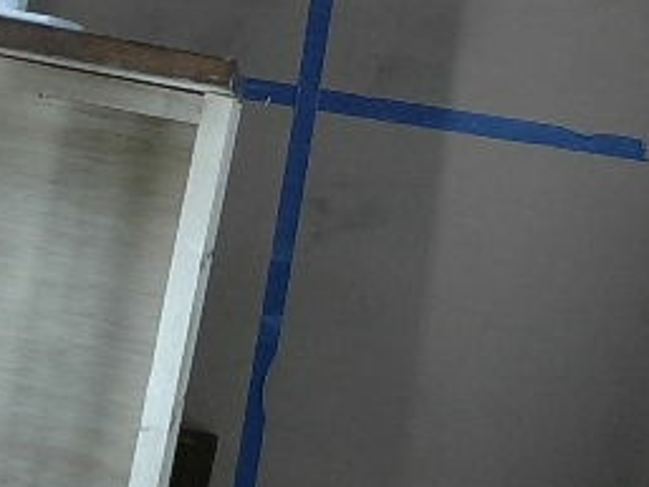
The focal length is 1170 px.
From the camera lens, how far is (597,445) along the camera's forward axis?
54.8 cm

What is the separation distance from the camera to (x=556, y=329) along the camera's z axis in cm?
53.7

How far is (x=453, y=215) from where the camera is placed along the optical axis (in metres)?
0.527

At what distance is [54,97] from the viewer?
0.370 m

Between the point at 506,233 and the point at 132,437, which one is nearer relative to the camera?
the point at 132,437

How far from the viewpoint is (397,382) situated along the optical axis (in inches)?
21.38

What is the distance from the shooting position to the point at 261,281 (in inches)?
21.03

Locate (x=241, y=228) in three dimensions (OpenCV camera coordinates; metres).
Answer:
(-0.038, -0.007, 0.529)

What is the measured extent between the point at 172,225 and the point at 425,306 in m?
0.160

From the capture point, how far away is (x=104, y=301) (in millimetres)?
420

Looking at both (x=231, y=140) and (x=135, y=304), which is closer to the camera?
(x=231, y=140)

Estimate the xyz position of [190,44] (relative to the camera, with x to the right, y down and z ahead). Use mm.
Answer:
(-60, -89, 514)

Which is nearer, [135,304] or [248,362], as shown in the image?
[135,304]

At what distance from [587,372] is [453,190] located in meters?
0.104

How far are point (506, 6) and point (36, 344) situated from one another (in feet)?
0.807

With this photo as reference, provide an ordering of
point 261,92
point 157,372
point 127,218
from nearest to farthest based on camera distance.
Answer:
point 157,372, point 127,218, point 261,92

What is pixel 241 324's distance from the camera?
0.538 metres

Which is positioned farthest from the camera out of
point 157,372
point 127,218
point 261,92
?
point 261,92

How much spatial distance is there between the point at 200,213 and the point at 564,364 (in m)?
0.232

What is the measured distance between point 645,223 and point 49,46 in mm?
291

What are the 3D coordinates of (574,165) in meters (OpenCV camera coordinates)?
(0.112, -0.035, 0.522)

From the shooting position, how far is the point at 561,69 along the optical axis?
0.514 m

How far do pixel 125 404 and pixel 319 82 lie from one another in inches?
6.76
